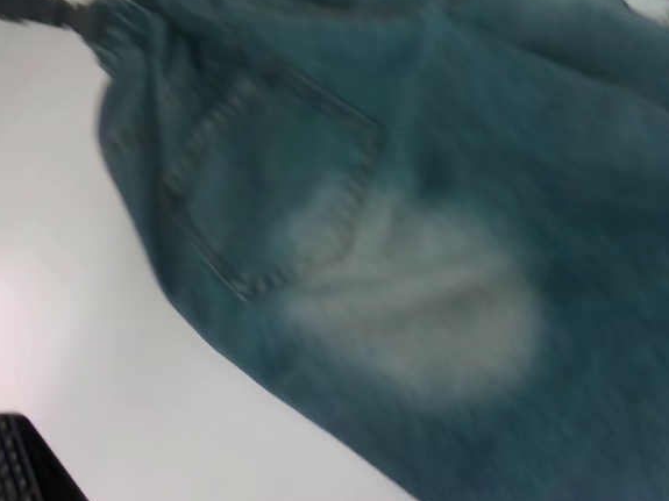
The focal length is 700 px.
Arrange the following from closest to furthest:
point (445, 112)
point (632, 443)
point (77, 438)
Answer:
point (632, 443), point (445, 112), point (77, 438)

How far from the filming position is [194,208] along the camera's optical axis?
1.437 ft

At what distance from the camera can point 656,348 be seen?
10.33 inches

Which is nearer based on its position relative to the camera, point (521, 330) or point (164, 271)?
point (521, 330)

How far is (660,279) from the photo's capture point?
26.8 cm

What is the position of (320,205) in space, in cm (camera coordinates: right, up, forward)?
(-0.8, 2.4, 37.9)

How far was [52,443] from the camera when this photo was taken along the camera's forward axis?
1.544 ft

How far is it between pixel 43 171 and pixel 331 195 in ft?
1.000

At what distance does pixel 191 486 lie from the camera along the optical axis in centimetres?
38.0

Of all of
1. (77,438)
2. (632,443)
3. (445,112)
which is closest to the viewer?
(632,443)

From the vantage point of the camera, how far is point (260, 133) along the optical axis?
42.6cm

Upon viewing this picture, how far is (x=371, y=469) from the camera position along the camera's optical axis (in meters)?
0.318

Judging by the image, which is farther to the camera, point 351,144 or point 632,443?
point 351,144

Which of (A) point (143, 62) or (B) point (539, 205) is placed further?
(A) point (143, 62)

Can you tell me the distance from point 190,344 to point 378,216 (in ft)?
0.475

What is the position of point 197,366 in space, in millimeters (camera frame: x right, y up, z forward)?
(-79, -67, 407)

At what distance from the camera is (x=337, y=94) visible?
39.5 centimetres

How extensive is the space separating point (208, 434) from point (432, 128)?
201 millimetres

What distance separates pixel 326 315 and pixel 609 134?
6.13 inches

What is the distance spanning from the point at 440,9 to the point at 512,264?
5.70 inches

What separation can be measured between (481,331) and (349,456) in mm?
85

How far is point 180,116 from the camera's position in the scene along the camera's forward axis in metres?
0.470

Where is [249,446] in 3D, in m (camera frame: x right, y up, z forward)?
(-0.044, -0.101, 0.364)
